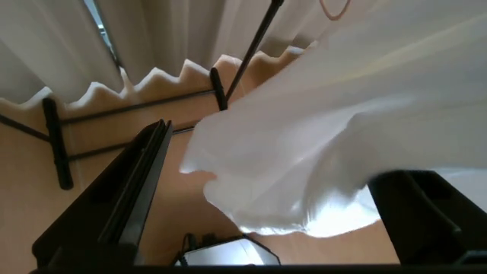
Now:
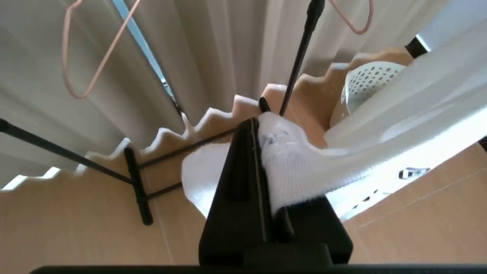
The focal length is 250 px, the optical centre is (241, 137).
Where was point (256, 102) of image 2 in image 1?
[207, 71]
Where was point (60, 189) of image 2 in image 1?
out of view
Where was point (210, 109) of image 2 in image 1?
[155, 69]
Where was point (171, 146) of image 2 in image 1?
[105, 104]
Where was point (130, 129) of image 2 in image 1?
[53, 78]
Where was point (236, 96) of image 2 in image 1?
[186, 60]
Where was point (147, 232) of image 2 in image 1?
[64, 197]
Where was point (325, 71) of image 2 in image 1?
[281, 52]
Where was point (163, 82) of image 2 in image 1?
[101, 29]
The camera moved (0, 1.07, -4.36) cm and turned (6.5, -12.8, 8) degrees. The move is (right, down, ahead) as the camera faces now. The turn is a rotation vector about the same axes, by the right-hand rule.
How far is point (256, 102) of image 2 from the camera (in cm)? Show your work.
Same point in image 1: (207, 71)
Lens distortion: small
Corrected for the turn = (207, 71) rotated by (-6.5, 12.8, -8) degrees = (256, 102)
Shift in x = 256 - 256 = 0 px, too small to triangulate
Estimated depth: about 136.7 cm
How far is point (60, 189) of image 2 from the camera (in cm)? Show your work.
Same point in image 1: out of view, so can't triangulate
Estimated depth: about 121.3 cm
